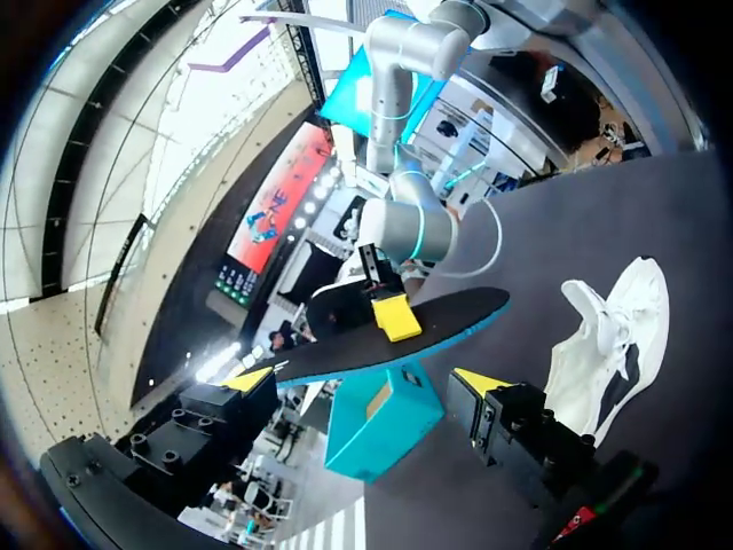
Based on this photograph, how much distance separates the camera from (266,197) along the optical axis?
5.676 m

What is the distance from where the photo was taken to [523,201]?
1.889ft

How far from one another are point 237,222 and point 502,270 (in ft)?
21.198

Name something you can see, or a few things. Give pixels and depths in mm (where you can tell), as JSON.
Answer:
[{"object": "insole", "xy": [458, 315], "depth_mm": 153}, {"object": "sneaker", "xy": [613, 332]}]

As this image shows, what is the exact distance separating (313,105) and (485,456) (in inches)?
276.22

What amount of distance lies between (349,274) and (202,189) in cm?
571.8

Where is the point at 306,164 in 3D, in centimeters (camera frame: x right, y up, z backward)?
(-148.5, 298.4, -559.4)

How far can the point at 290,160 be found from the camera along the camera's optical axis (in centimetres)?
554.1

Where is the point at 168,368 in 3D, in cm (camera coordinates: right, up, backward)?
(-542.1, -243.0, -476.9)

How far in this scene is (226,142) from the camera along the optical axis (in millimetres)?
4067

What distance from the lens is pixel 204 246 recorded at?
5061mm

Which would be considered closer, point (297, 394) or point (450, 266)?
point (450, 266)

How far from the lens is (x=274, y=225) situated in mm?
5816

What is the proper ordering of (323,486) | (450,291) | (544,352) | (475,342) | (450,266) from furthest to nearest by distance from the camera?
(323,486) → (450,266) → (450,291) → (475,342) → (544,352)

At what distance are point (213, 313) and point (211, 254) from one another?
5.649 ft

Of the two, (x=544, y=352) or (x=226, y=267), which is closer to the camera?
(x=544, y=352)

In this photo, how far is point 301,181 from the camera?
18.607 feet

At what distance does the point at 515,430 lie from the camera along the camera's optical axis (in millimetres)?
52
